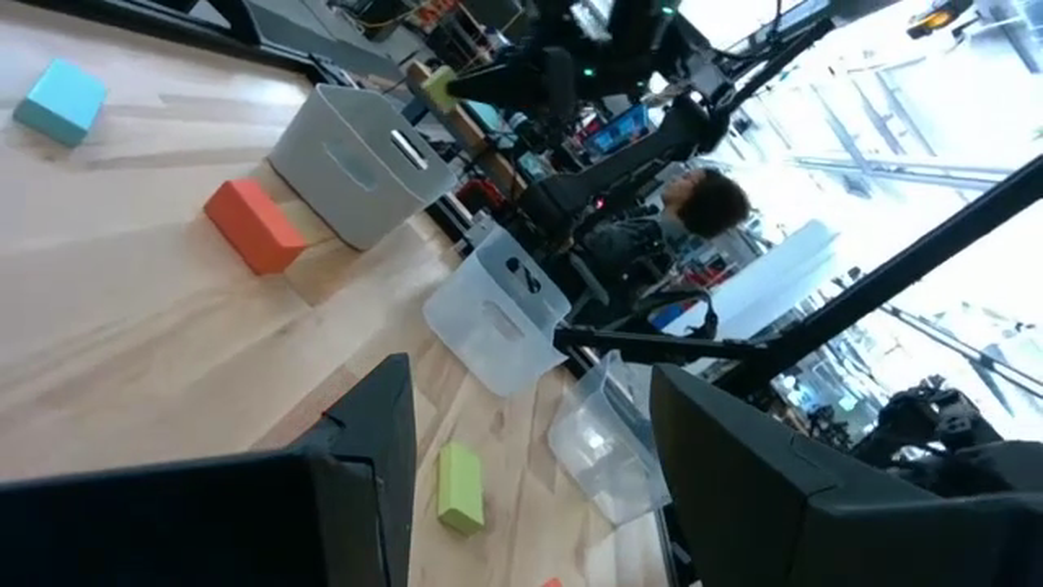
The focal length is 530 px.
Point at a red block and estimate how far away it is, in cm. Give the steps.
Position in the image: (240, 209)
Endpoints: (222, 186), (287, 266)
Apparent span = √((287 − 222)² + (266 − 186)²) = 103 px
Physical span ≈ 6.7 cm
Distance = focal length × physical span / apparent span = 530 × 6.7 / 103 = 34.5 cm
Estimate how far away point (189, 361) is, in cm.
27.2
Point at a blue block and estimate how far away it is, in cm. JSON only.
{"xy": [59, 106], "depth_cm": 29.4}
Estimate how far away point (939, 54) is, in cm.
312.8
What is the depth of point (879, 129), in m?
3.62
